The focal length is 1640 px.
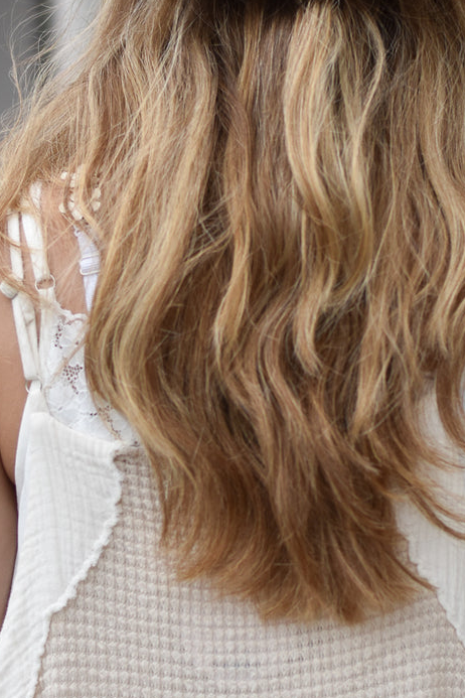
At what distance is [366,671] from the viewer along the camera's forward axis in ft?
4.45

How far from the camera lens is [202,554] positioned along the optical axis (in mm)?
1306

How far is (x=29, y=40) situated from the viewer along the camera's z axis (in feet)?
28.7

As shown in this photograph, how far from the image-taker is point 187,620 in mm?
1350

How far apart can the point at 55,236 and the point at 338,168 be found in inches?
9.4

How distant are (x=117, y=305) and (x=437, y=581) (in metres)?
0.35

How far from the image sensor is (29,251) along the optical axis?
1.34m

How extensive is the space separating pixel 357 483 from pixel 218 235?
23 centimetres

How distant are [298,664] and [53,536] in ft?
0.74

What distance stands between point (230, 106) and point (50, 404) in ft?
0.93

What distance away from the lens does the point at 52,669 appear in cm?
134

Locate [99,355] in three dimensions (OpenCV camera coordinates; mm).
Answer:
(-105, 5, 1296)

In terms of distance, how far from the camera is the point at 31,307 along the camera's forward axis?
133 centimetres

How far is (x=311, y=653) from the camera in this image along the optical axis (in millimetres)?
1352

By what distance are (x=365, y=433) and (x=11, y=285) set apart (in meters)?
0.31

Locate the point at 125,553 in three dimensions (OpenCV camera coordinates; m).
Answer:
(-0.09, 0.17, 1.34)

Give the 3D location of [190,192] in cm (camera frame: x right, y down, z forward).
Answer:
(-3, -12, 128)

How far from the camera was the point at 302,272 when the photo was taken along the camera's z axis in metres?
1.29
